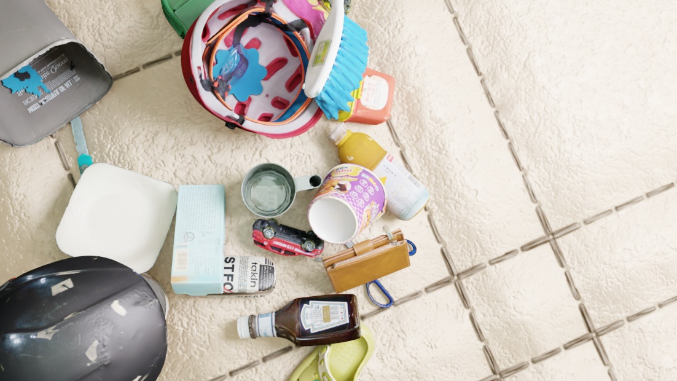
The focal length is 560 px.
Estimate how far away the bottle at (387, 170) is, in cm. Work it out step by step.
Endpoints: (334, 128), (419, 212)
Actual size ≈ 19.5 cm
Size in the image = √((419 − 334)² + (212 − 128)²) = 120 px
Distance from the camera = focal length × actual size / size in the image = 560 × 19.5 / 120 = 91.0 cm
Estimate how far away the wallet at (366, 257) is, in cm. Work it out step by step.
Endpoints: (328, 276), (408, 244)
Actual size ≈ 13.4 cm
Size in the image = √((408 − 328)² + (276 − 244)²) = 86 px
Distance from the camera = focal length × actual size / size in the image = 560 × 13.4 / 86 = 87.3 cm
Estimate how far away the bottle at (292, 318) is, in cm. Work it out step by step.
Endpoints: (237, 328), (359, 316)
Actual size ≈ 19.6 cm
Size in the image = √((359 − 237)² + (328 − 316)²) = 123 px
Distance from the camera = focal length × actual size / size in the image = 560 × 19.6 / 123 = 89.2 cm
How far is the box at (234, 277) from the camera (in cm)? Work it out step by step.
Endpoints: (180, 293), (269, 293)
Actual size ≈ 14.6 cm
Size in the image = 269 − 180 = 89 px
Distance from the camera = focal length × actual size / size in the image = 560 × 14.6 / 89 = 91.9 cm
